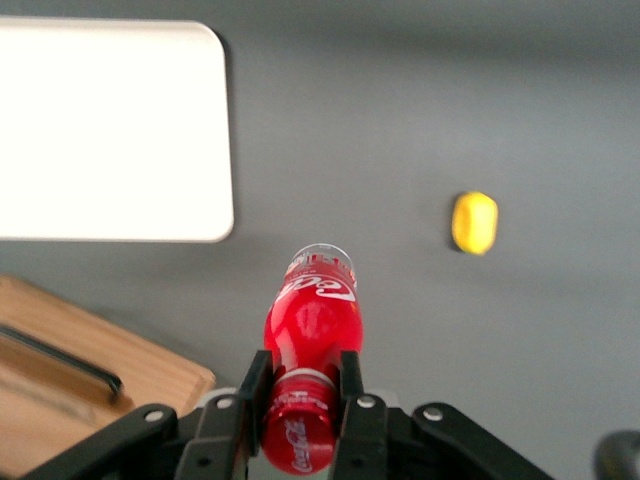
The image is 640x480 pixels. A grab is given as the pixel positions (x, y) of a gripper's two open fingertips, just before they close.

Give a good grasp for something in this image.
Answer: [[445, 209], [495, 228]]

